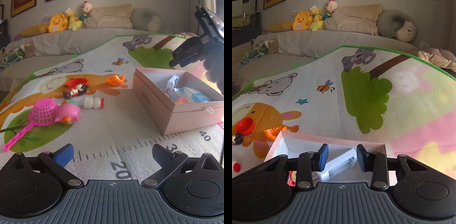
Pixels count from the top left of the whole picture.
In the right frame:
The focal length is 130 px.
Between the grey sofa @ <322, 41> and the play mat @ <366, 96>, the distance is 35.5 inches.
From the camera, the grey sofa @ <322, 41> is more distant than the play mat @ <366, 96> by 25.5 inches.
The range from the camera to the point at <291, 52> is 48.4 inches.
